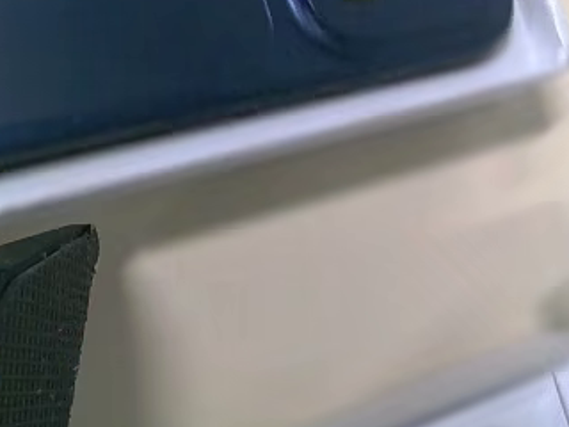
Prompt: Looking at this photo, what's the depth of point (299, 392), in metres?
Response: approx. 0.115 metres

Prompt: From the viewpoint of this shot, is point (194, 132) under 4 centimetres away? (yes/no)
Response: no

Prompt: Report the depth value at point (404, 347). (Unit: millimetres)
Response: approx. 122 millimetres

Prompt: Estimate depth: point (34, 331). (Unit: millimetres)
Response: approx. 78 millimetres

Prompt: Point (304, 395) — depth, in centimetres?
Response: approx. 11.5 centimetres

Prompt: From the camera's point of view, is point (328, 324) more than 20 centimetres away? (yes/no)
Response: no

